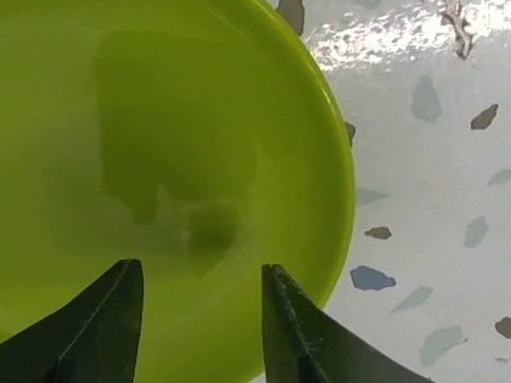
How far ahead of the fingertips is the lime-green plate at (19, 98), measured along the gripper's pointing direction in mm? 32 mm
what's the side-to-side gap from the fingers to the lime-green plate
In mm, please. left 47 mm
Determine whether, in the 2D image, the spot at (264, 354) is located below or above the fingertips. below
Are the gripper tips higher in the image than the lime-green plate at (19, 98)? no
